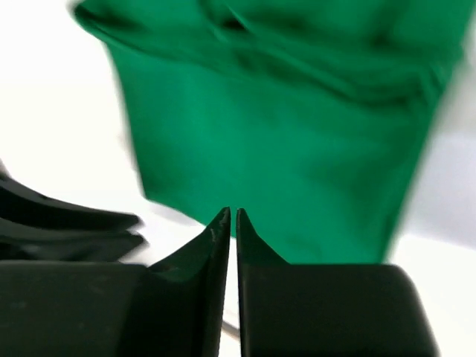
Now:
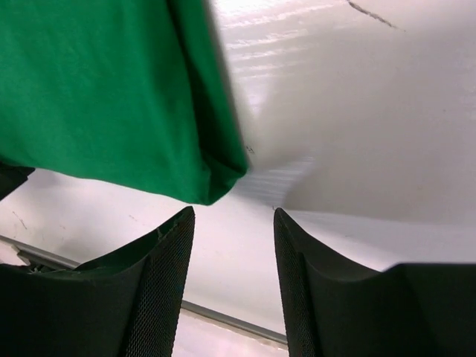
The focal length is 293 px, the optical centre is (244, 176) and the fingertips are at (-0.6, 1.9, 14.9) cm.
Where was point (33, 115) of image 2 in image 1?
[221, 190]
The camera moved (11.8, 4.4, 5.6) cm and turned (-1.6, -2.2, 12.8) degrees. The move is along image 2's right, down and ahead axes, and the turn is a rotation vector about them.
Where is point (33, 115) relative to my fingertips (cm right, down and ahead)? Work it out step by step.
Match in image 1: (221, 190)
Lens distortion: small
Corrected for the turn = (221, 190) rotated by (1.6, 2.2, -12.8) degrees = (235, 185)
Parallax in x = 235 - 33 = 202 px
Pixels from centre = 235 - 244 = -9 px
Depth = (focal length * move right - pixels from centre * move ahead) / parallax = (293 * 11.8 - (-9) * 5.6) / 202 = (3457.4 - (-50.4)) / 202 = 3507.8 / 202 = 17.4 cm
Right of the camera: about -12.8 cm
Down from the camera: about -3.7 cm
From the fingertips = (right, down, depth) - fingertips = (-12.8, -3.7, 17.4) - (-0.6, 1.9, 14.9) = (-12.2, -5.6, 2.5) cm
Would the fingertips close on that exact spot? no
